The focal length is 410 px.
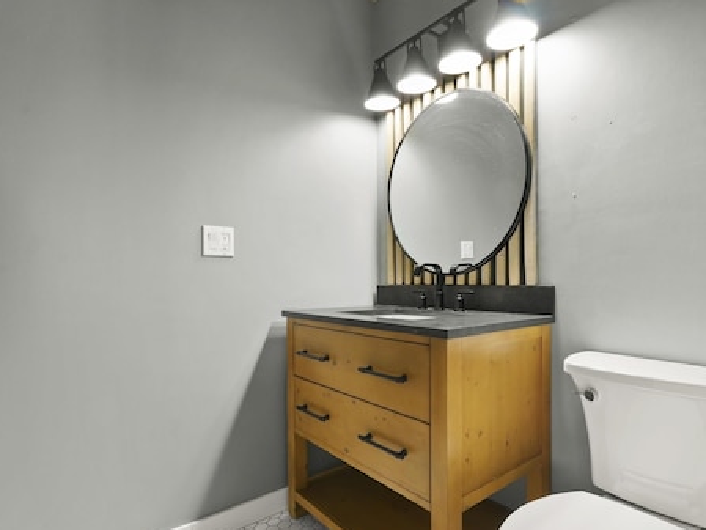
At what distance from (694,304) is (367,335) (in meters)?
0.91

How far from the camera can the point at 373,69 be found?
2173mm

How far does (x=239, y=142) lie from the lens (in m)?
1.71

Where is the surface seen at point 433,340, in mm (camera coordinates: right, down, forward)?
(214, 199, 1049)

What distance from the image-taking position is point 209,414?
160cm

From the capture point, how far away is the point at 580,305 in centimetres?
126

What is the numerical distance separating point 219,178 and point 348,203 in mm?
611

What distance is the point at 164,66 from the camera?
5.11 feet

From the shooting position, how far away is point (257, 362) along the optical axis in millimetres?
1721

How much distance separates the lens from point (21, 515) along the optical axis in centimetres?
128

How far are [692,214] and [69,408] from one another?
75.3 inches

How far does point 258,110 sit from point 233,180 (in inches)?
12.6

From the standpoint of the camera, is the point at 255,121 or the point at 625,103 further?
the point at 255,121

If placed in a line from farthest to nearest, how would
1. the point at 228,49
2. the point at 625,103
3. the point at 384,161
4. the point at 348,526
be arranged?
the point at 384,161, the point at 228,49, the point at 348,526, the point at 625,103

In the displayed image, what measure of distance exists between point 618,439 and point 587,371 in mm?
187

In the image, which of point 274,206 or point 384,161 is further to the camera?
point 384,161

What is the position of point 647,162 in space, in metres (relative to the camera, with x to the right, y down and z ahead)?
(0.85, -0.29, 1.12)

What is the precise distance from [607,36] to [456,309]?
103 cm

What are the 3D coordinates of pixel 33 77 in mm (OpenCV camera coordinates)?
(-934, -549, 1339)

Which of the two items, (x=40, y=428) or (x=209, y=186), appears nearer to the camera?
(x=40, y=428)

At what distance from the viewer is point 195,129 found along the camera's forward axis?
5.28 feet

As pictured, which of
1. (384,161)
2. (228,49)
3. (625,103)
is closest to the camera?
(625,103)

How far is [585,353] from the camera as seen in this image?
118 cm
